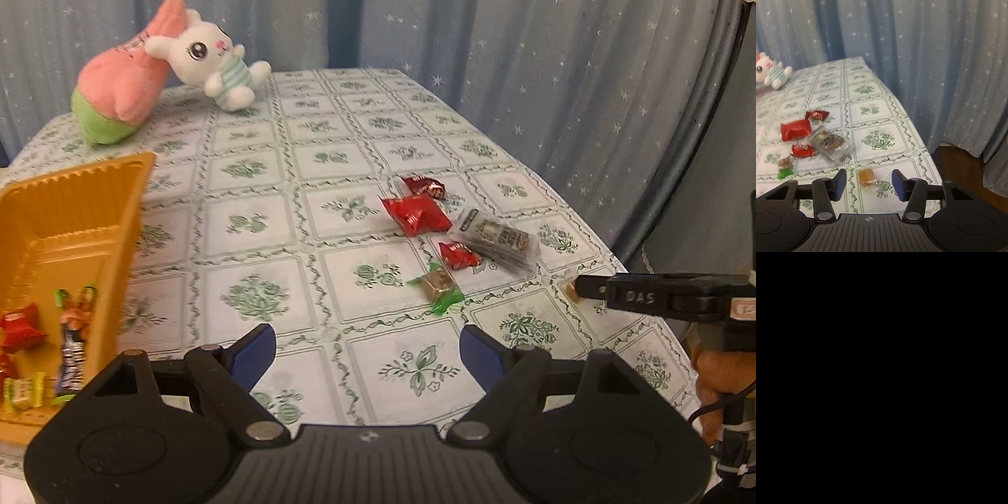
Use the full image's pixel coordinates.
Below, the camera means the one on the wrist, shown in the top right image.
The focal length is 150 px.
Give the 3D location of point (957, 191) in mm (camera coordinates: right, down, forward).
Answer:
(45, 37, 74)

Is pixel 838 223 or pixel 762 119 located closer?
pixel 838 223

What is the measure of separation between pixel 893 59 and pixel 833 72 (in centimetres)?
35.8

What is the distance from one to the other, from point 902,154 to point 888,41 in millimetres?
641

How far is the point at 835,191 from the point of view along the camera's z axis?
82mm

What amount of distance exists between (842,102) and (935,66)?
1.784 feet

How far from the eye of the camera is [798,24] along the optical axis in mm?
506

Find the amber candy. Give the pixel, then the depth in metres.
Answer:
(866, 177), 0.186 metres

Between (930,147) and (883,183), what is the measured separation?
36.52 inches

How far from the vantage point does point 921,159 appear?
212 millimetres

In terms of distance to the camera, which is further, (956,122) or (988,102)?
(956,122)

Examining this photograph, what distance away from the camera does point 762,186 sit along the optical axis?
17.6 cm

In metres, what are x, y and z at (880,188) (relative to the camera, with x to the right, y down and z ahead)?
(-0.001, 0.081, 0.182)

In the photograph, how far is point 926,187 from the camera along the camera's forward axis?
8.2 cm

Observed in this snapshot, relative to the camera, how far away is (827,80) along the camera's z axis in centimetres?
45.4

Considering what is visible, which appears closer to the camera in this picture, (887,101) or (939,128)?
(887,101)

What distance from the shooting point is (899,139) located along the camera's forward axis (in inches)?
9.70

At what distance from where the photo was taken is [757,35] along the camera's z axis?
1.837 feet
